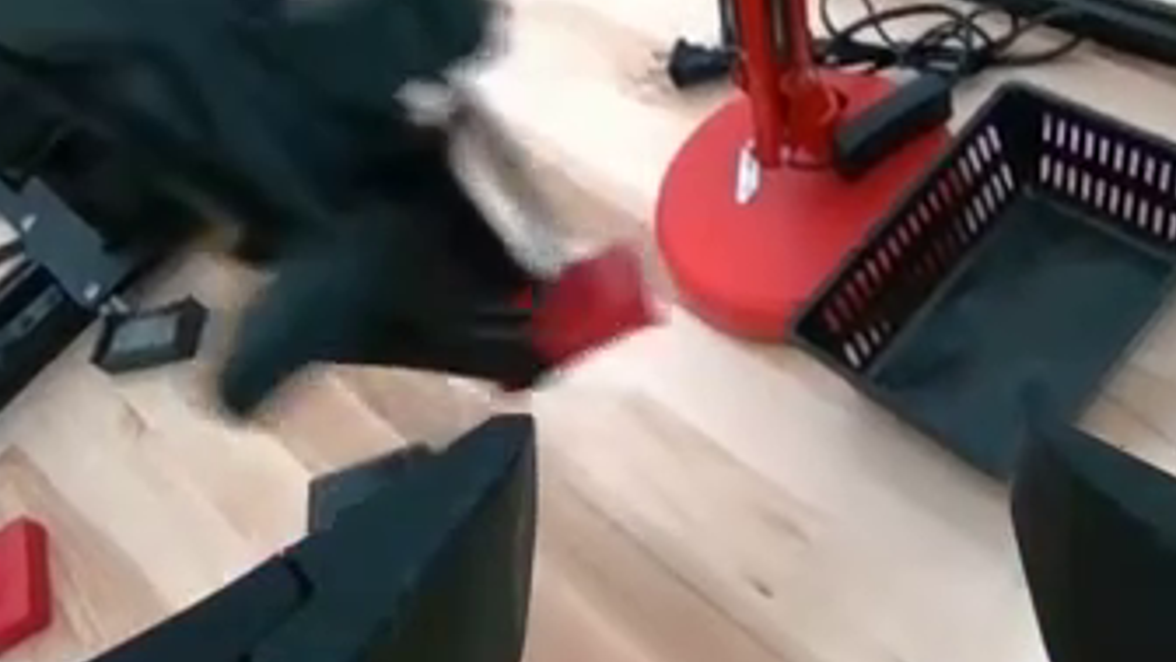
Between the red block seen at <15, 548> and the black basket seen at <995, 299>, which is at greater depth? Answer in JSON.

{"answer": "red block"}

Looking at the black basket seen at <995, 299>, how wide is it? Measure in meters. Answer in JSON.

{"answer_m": 0.151}

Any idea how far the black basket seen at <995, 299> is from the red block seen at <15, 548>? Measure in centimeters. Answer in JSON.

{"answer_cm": 50.5}

